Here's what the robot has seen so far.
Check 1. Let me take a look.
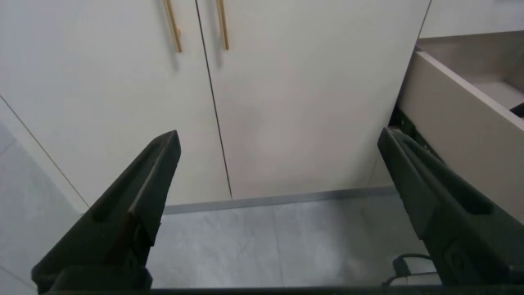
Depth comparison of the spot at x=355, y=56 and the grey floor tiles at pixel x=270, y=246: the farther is the grey floor tiles at pixel x=270, y=246.
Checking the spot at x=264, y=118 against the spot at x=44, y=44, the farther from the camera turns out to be the spot at x=264, y=118.
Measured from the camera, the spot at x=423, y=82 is 56 centimeters away.
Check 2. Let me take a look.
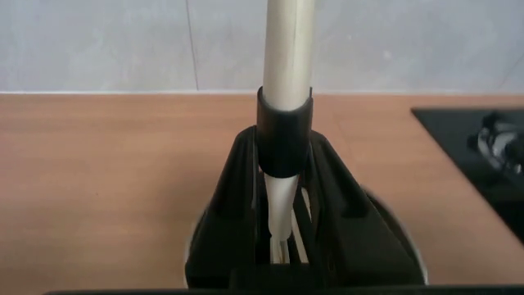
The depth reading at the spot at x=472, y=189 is 50 centimeters.
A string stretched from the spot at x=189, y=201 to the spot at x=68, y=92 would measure 48 centimeters.
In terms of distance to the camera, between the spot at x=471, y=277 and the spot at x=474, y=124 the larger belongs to the spot at x=474, y=124.
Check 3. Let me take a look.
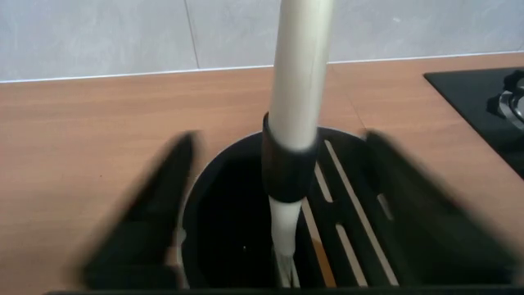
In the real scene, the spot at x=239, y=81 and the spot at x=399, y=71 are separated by 41 centimeters, point to point.
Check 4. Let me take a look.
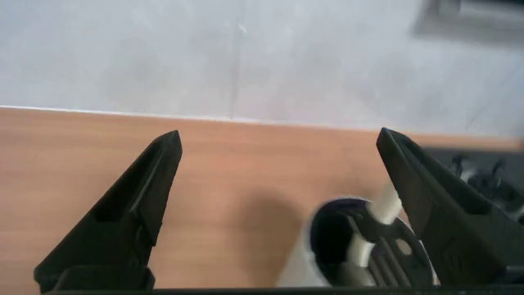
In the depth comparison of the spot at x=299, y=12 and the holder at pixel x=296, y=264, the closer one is the holder at pixel x=296, y=264.
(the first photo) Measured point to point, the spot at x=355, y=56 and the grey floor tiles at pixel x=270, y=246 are 60 centimeters apart.
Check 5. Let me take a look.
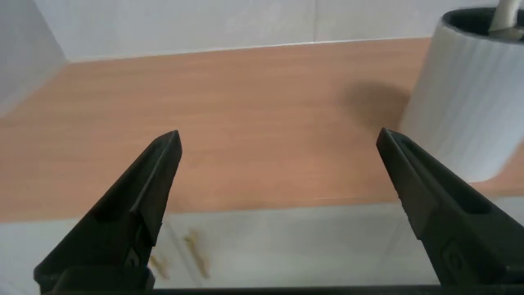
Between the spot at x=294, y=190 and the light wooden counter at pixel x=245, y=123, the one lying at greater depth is the light wooden counter at pixel x=245, y=123.
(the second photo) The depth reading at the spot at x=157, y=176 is 44 centimeters.
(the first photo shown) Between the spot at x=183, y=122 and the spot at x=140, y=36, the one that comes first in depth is the spot at x=140, y=36.
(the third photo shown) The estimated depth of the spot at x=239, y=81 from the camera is 60 centimeters.
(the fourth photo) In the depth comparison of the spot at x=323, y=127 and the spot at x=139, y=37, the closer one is the spot at x=139, y=37.
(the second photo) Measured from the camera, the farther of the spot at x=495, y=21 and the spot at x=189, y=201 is the spot at x=495, y=21.
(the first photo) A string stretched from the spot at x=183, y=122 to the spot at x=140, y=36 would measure 20 centimeters.
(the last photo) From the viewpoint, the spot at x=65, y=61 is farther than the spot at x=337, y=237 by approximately 33 centimeters.
